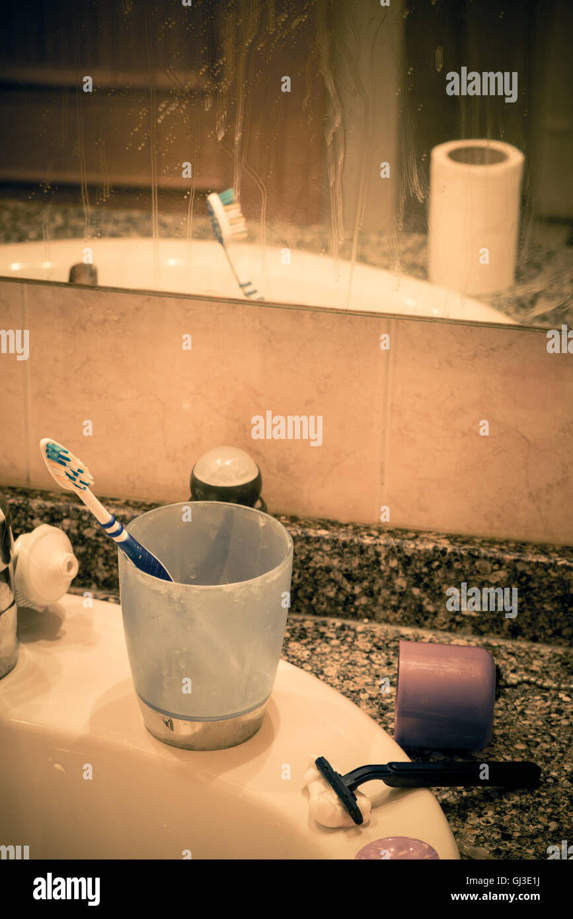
**Question:** Can you measure the toothbrush @ (106,520) to the razor blade head @ (340,789)? [inches] Format: JSON
**Answer:** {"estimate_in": 6.2}

**Question:** Please give distance of the black disposable razor @ (426,777) from the frosted plastic cup @ (207,620). [inches] Format: JSON
**Answer:** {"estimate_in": 4.9}

**Question:** Tell me the distance from the camera to the toothbrush @ (106,520). [inches] Format: JSON
**Answer:** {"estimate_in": 21.8}

**Question:** please estimate depth for the black disposable razor
[inches] Format: JSON
**Answer:** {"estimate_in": 22.6}

